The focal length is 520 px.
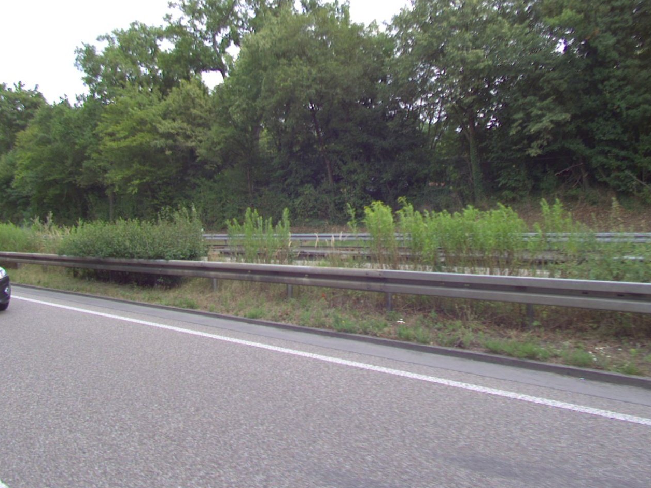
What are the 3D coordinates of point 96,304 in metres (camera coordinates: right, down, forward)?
(-4.63, 1.18, 10.24)

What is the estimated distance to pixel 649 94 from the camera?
68.3 ft

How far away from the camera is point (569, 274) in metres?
6.22

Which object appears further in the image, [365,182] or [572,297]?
[365,182]

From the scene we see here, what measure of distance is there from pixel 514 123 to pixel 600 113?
3573 mm

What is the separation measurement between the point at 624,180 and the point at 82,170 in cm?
4366

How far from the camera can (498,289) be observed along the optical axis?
6338 mm

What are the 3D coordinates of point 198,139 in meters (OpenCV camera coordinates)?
(-9.45, -7.56, 37.77)

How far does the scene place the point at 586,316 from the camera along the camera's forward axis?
20.7ft

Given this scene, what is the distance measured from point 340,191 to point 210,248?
62.9ft

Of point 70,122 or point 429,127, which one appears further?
point 70,122

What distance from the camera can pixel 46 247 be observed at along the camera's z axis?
16.0 metres

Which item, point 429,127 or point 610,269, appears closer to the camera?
point 610,269

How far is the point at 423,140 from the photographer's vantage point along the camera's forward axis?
94.0ft

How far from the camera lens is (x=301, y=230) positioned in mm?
31334

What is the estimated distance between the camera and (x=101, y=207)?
48.9 meters

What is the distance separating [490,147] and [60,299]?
2027 centimetres

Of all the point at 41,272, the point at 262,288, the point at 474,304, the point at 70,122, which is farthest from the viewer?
the point at 70,122

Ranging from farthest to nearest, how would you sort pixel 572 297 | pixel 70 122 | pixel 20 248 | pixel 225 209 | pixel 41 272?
1. pixel 70 122
2. pixel 225 209
3. pixel 20 248
4. pixel 41 272
5. pixel 572 297

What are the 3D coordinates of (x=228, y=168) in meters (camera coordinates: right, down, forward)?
(-8.06, -6.12, 42.38)

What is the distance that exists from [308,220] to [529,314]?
25179mm

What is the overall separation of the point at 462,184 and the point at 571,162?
17.4 ft

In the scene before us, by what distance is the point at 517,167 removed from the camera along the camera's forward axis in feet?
81.5
